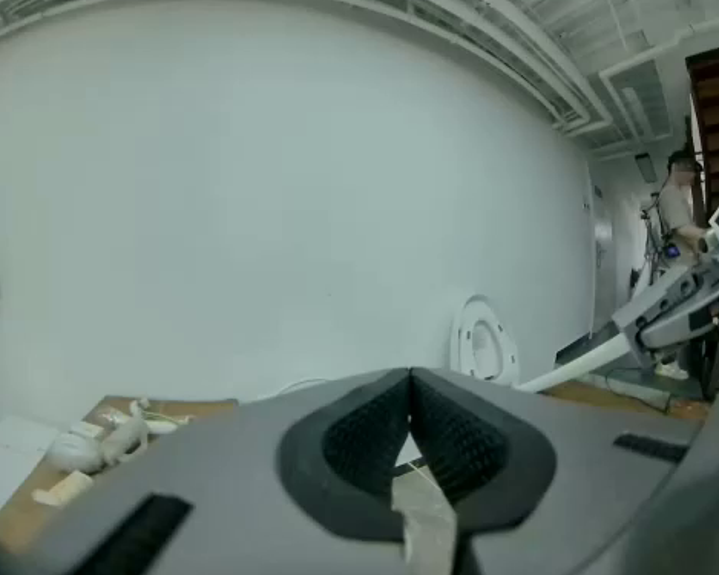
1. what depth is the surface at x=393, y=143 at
0.921 m
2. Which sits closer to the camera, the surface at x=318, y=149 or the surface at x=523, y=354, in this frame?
the surface at x=318, y=149
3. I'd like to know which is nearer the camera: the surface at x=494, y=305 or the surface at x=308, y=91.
the surface at x=308, y=91
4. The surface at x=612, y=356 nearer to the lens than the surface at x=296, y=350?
yes
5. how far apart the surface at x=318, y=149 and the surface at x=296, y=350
0.784 m
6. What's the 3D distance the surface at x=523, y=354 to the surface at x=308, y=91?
1.966 m
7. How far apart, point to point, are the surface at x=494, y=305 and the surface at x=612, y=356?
1.018 m
